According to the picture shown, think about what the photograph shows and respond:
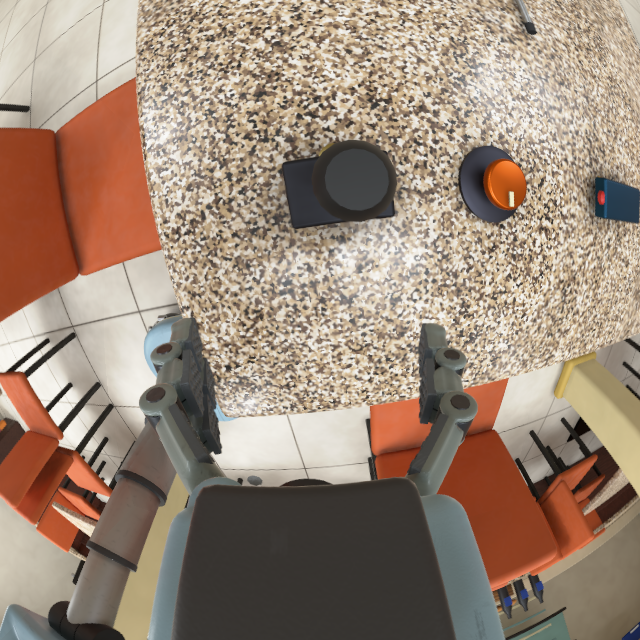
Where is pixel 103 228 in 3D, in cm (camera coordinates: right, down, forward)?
(-51.1, -21.6, 48.3)

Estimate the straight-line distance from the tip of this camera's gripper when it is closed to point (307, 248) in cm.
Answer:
16.4

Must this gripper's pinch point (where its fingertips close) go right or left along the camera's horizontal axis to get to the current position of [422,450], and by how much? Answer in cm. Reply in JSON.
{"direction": "right", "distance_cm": 3.6}

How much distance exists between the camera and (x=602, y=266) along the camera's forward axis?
0.275 meters

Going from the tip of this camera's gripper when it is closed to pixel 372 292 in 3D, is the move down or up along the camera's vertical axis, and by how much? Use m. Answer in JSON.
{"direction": "up", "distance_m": 0.044}

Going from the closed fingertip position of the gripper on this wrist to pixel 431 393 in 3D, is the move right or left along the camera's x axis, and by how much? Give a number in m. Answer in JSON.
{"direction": "right", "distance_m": 0.047}

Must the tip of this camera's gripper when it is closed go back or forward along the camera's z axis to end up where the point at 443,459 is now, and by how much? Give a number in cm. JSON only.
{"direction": "back", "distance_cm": 7.2}

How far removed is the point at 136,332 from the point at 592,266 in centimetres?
162.8

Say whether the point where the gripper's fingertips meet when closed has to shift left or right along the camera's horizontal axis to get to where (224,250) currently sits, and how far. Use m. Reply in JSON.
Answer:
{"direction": "left", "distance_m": 0.100}

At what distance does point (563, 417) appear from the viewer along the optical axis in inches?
58.81

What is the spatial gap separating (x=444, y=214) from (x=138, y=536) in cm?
78.1

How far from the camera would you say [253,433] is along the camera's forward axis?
4.740ft

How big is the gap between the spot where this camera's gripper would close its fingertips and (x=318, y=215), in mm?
124

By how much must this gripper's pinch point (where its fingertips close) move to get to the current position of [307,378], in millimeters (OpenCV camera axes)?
(-12, 63, 210)

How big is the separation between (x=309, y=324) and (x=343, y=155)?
0.761ft

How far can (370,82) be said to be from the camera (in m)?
0.203

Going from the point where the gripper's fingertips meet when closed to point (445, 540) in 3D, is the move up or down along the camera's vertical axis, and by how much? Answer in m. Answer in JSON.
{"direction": "down", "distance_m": 0.028}

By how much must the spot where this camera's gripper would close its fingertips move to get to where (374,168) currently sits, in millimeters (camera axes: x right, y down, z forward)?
(28, -79, -41)

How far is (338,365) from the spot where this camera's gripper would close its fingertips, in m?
0.207

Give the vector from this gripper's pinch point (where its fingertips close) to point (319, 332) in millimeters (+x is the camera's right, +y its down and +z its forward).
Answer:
(4, 1, 180)
